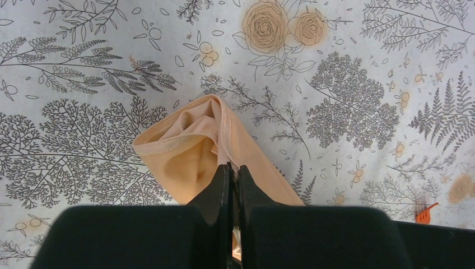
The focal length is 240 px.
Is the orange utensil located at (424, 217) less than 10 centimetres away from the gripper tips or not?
no

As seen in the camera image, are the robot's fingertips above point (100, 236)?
yes

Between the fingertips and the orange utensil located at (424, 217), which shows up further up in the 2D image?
the fingertips

